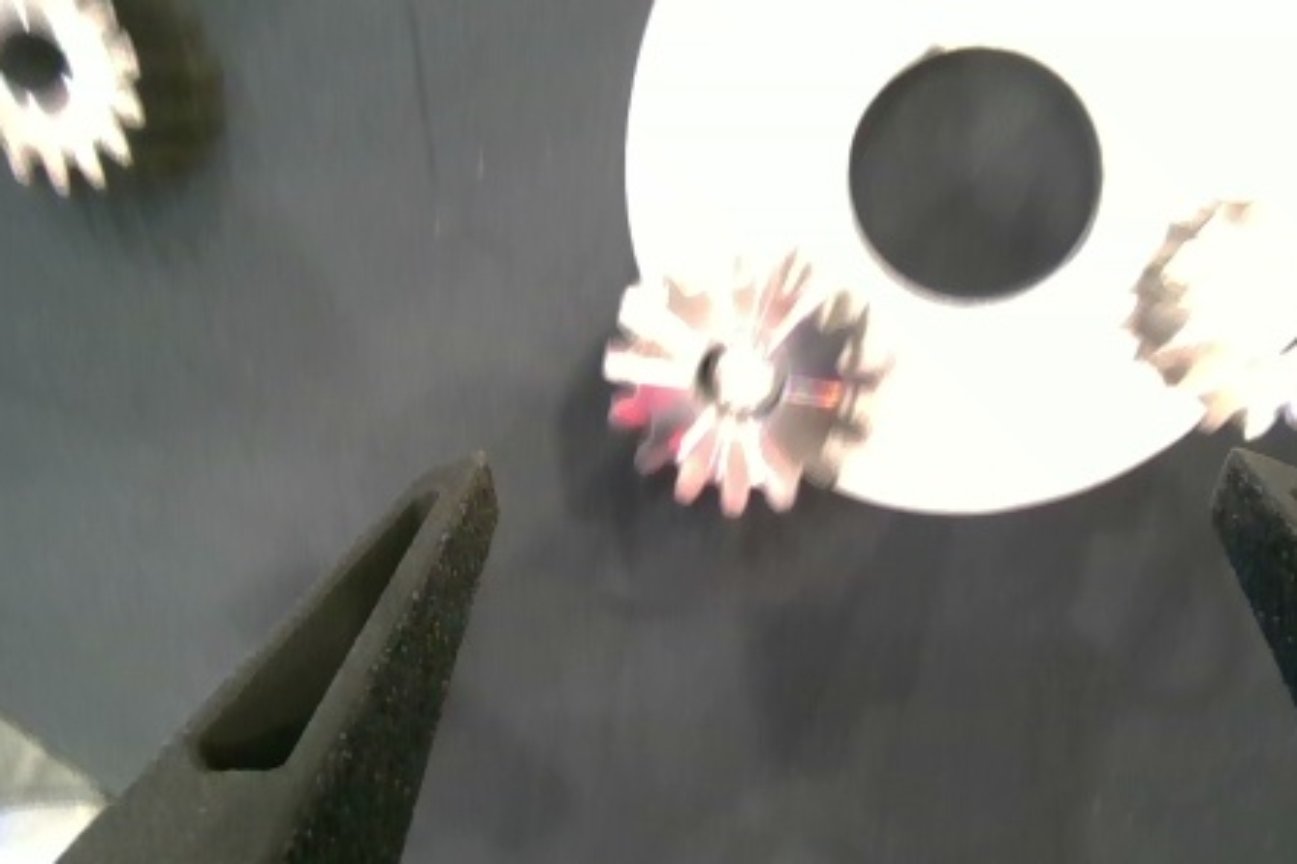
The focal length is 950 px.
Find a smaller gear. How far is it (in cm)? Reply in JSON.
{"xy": [36, 56], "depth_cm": 18.6}
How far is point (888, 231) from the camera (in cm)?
19.4
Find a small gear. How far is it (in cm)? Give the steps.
Pixel: (1263, 315)
Edge pixels: (1266, 202), (1281, 414)
Span in the image = √((1281 − 1266)² + (414 − 202)²) = 213 px
Physical span ≈ 3.6 cm
Depth = focal length × physical span / span in the image = 950 × 3.6 / 213 = 16.1 cm
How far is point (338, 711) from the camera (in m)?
0.08
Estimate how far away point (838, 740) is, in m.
0.24
